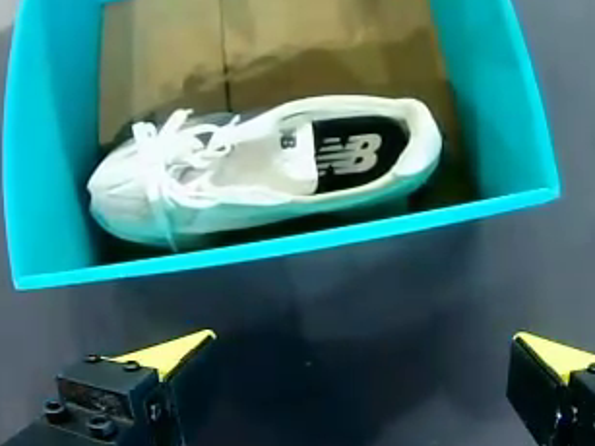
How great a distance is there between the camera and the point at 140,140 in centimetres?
29.5

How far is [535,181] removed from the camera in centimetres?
22.5

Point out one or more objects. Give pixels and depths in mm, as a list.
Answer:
- white shoe (268, 169): 267 mm

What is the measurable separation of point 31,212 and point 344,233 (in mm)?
236

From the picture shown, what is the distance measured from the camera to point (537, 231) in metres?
0.341

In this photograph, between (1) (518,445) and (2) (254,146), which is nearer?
(2) (254,146)

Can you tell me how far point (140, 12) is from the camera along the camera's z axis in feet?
1.230

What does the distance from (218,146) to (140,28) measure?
21.5 centimetres

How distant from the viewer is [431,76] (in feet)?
1.145

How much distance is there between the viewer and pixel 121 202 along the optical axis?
0.303 m

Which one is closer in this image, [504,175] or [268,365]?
[504,175]

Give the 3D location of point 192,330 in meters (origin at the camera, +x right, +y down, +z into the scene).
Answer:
(-0.101, 0.102, 0.372)

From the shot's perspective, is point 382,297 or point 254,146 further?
point 382,297

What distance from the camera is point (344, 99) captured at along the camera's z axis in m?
0.273

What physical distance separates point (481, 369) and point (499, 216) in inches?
5.89

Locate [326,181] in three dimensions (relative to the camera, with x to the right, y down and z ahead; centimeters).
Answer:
(2.2, -3.2, 31.3)

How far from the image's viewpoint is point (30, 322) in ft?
1.285

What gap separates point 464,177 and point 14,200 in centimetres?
37.3
